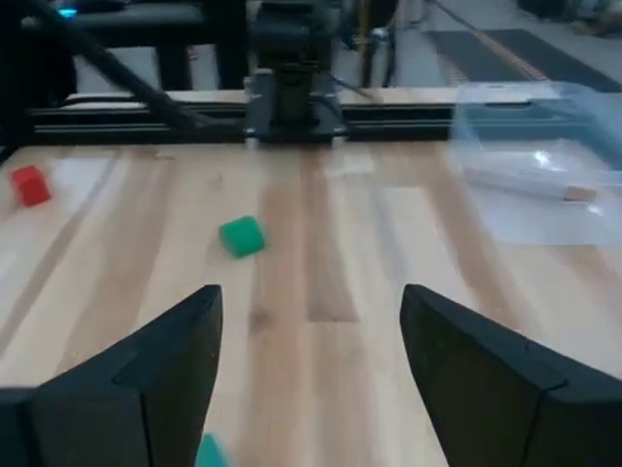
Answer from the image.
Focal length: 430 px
**Question:** Rotate this picture by 180°. Which side is the red block near (27, 176) on relative to the small green block near (242, 236), right or left?
1) left 2) right
**Answer:** 2

**Question:** If the red block near (27, 176) and the small green block near (242, 236) were packed into a tray keeping their left-to-right order from the photo, which end would the red block near (27, 176) go in, left or right?
1) left 2) right
**Answer:** 1

